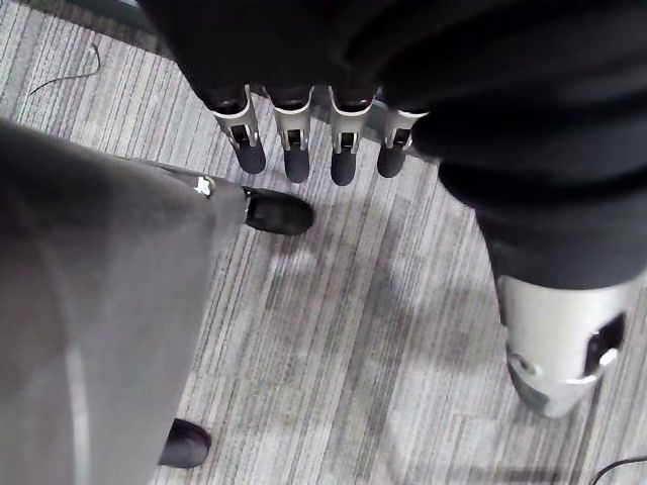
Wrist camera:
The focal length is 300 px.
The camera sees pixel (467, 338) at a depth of 593 mm.
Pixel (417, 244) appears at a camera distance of 565 mm.
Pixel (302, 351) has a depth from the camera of 535 mm.
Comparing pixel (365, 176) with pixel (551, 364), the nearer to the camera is pixel (551, 364).
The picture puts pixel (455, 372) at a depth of 591 mm.
